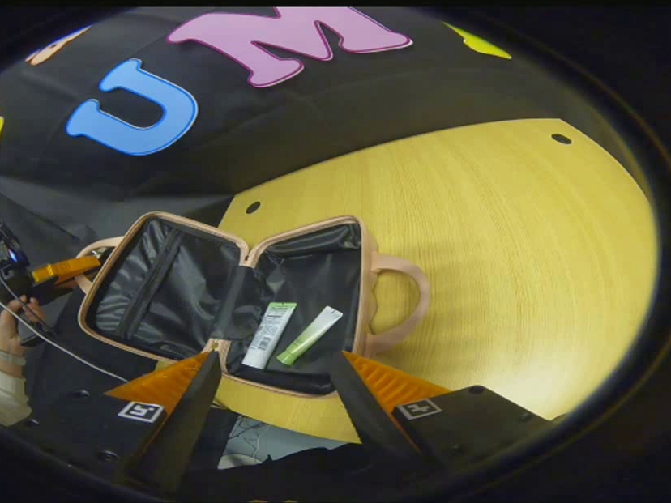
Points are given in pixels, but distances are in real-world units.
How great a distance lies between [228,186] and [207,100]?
0.354 metres

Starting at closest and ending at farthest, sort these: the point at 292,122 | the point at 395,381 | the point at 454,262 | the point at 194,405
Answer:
1. the point at 194,405
2. the point at 395,381
3. the point at 454,262
4. the point at 292,122

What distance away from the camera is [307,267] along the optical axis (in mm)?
425

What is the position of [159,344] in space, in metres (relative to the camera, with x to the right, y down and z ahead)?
(-0.276, 0.171, 0.292)

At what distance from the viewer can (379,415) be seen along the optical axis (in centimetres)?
7.6

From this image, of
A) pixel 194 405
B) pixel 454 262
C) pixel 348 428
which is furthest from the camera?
pixel 454 262

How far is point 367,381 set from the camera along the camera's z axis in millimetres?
107

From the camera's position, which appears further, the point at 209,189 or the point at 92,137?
the point at 209,189

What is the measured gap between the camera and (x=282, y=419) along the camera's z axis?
278mm

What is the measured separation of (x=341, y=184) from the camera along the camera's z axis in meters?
0.564

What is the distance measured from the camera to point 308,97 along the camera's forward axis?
0.441 meters

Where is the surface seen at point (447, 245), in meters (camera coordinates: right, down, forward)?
(0.184, -0.016, 0.357)

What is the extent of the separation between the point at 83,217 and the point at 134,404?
2.159 feet

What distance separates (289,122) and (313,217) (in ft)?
0.914

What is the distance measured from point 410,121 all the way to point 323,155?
11.17 inches

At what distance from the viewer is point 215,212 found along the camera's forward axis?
756mm

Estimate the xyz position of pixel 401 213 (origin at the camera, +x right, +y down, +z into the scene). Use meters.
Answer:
(0.126, -0.080, 0.436)

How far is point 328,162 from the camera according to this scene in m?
0.652

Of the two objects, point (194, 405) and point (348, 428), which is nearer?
point (194, 405)

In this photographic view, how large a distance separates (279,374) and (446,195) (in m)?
0.446

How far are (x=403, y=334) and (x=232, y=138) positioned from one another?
0.604m

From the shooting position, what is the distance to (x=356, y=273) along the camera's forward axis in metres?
0.379
